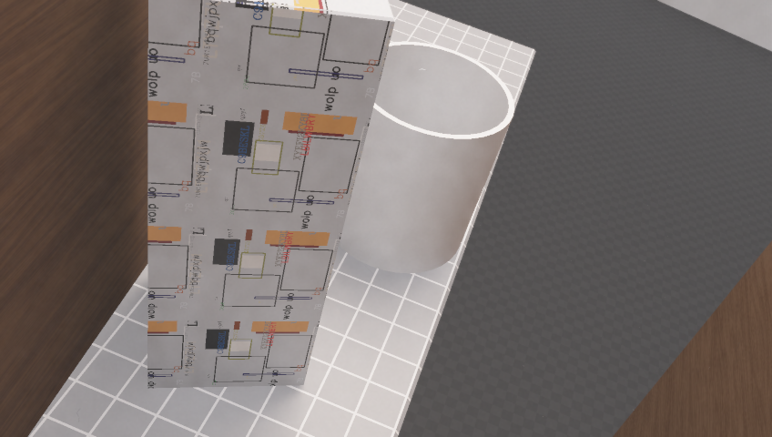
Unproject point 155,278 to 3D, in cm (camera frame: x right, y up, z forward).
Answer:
(-8.8, -2.3, 28.2)

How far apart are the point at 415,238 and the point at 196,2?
0.22 meters

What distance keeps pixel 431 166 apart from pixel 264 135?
13.7 centimetres

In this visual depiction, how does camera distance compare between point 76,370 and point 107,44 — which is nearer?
point 107,44

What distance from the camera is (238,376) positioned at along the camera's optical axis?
1.103ft

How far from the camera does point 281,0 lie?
8.42 inches

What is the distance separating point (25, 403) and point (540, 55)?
7.086 feet

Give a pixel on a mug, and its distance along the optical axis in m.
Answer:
[421, 167], 0.365 m

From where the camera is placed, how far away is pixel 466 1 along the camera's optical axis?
244.3 cm

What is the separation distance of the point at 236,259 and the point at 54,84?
0.09m

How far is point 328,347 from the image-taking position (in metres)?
0.37

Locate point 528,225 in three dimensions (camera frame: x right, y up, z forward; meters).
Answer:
(0.323, -0.015, 1.680)

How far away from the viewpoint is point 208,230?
0.27 meters

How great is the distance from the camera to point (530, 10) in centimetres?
250.0

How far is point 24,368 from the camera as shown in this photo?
28.0 cm

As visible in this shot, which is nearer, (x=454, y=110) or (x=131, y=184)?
(x=131, y=184)

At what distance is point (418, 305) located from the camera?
0.40 metres

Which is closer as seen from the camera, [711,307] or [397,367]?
[397,367]
